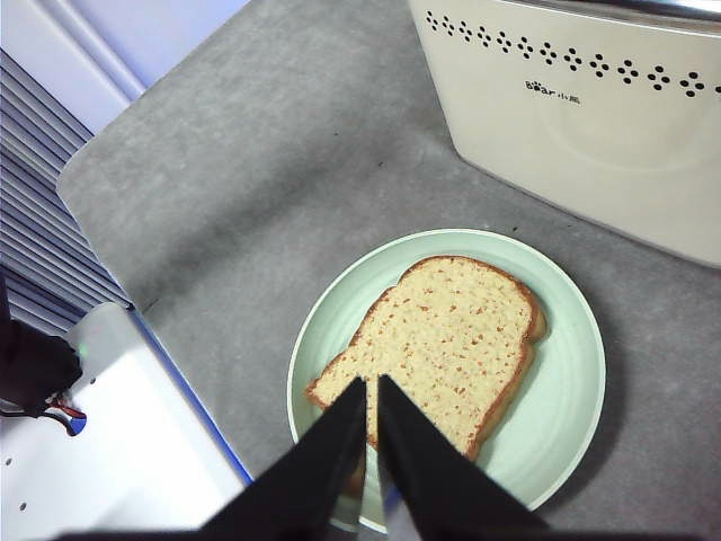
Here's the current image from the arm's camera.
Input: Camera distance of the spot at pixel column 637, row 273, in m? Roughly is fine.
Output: 0.32 m
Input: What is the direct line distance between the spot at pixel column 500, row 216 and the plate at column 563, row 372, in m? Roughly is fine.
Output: 0.13 m
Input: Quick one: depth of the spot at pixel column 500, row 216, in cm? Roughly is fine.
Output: 39 cm
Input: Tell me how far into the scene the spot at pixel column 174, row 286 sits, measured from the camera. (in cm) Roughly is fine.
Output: 47 cm
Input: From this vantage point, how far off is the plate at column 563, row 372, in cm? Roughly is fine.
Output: 30 cm
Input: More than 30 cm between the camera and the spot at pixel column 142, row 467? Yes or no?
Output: yes
